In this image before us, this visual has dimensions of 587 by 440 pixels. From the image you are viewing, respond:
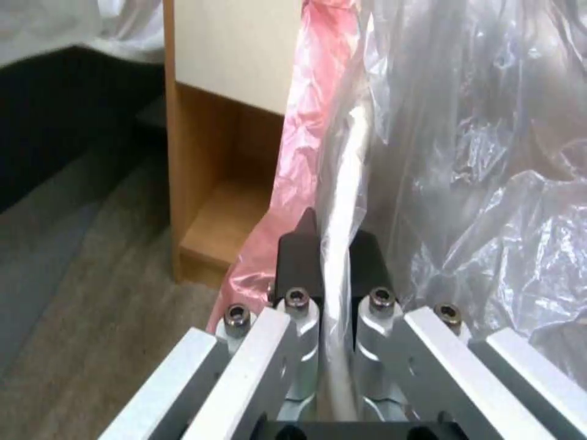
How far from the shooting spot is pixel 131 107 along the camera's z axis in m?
0.458

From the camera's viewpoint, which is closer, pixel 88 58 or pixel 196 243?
pixel 88 58

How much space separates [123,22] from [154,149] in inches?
16.95

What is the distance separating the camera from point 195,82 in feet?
1.237

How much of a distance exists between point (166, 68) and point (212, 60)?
0.063 meters

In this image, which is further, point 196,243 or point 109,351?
point 196,243

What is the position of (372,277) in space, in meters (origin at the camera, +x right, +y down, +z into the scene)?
(0.027, 0.015, 0.106)

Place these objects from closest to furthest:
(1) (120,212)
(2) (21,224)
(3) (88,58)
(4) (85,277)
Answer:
(3) (88,58) < (2) (21,224) < (4) (85,277) < (1) (120,212)

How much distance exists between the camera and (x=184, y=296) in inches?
20.55

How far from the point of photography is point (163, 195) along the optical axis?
669mm

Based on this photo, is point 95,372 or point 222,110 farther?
point 222,110

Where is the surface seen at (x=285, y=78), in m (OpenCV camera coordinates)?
(-0.010, -0.127, 0.356)

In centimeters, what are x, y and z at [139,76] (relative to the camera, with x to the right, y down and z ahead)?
(-22.7, -15.9, 43.6)

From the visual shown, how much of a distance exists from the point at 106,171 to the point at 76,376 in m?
0.320

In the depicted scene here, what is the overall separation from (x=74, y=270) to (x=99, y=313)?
91 mm

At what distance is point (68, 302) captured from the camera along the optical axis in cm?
47.3

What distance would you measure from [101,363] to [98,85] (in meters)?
0.289

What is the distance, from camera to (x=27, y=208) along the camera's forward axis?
401mm

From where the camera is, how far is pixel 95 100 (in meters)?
0.377

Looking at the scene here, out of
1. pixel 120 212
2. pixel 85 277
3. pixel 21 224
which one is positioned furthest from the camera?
pixel 120 212

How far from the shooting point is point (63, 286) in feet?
1.602

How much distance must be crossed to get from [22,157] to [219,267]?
0.279 m

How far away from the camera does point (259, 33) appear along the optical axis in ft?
1.114
